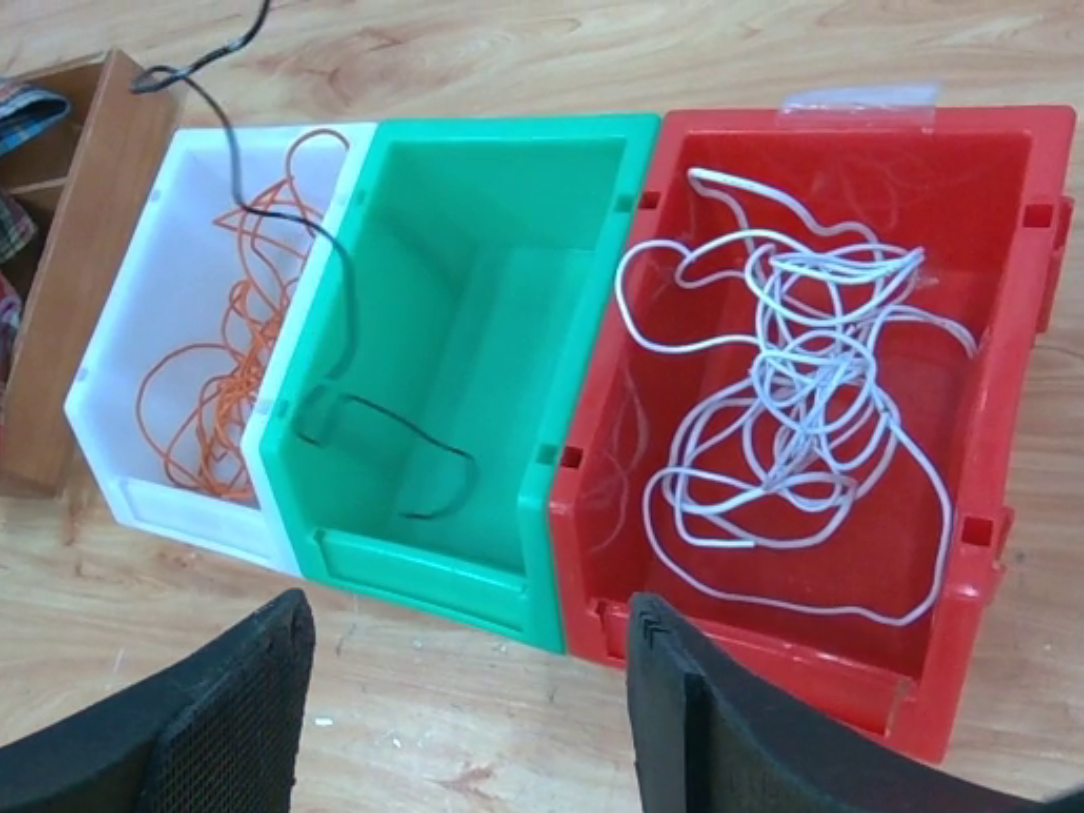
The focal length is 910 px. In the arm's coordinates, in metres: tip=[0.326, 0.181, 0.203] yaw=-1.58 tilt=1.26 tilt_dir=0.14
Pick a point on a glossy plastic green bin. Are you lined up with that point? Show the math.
Glossy plastic green bin: at (413, 437)
Going straight down, the gripper lands at: (729, 735)
Error right in the image ~ -0.126 m
Error up in the image ~ 0.134 m
Image right, in the arm's axes = (cos(yaw), sin(yaw)) = (cos(-1.58), sin(-1.58)) = (-0.009, -1.000)
Image up, in the arm's axes = (-sin(yaw), cos(yaw)) = (1.000, -0.009)
Move = error right * image right + error up * image up = -0.126 * (-0.009, -1.000) + 0.134 * (1.000, -0.009) = (0.135, 0.125) m
Goal = tip + move = (0.326, 0.181) + (0.135, 0.125) = (0.461, 0.306) m
Distance to move = sqrt(0.135**2 + 0.125**2) = 0.184 m
Lined up (within 0.02 m)? 0.184 >= 0.02, so no
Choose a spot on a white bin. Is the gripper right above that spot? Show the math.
White bin: at (177, 272)
Going straight down, the gripper lands at: (729, 735)
Error right in the image ~ -0.223 m
Error up in the image ~ 0.213 m
Image right, in the arm's axes = (cos(yaw), sin(yaw)) = (cos(-1.58), sin(-1.58)) = (-0.009, -1.000)
Image up, in the arm's axes = (-sin(yaw), cos(yaw)) = (1.000, -0.009)
Move = error right * image right + error up * image up = -0.223 * (-0.009, -1.000) + 0.213 * (1.000, -0.009) = (0.215, 0.221) m
Goal = tip + move = (0.326, 0.181) + (0.215, 0.221) = (0.541, 0.402) m
Distance to move = sqrt(0.215**2 + 0.221**2) = 0.308 m
Lined up (within 0.02 m)? 0.308 >= 0.02, so no
